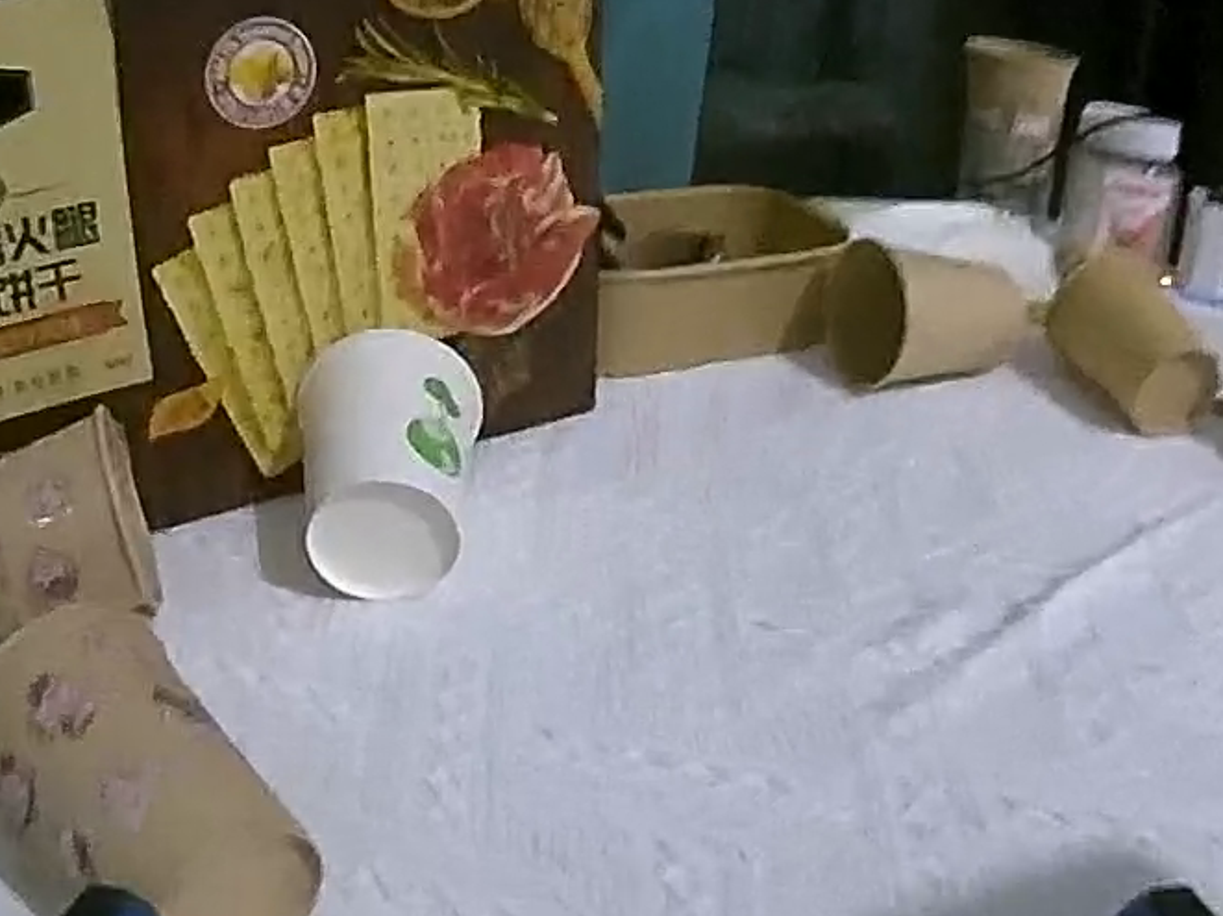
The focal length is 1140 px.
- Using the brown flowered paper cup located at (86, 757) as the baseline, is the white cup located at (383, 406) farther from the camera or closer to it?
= farther
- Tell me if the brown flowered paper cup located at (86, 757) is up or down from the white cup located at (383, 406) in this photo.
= down
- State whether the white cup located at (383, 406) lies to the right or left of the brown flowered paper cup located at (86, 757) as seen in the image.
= right
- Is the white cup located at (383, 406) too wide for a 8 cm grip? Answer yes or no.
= no
